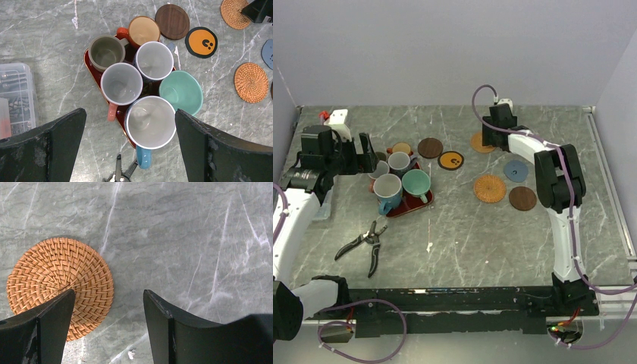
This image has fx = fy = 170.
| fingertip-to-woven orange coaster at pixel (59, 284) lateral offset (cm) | 5 to the left |
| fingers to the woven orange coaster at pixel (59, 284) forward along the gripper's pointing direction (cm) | 1 |
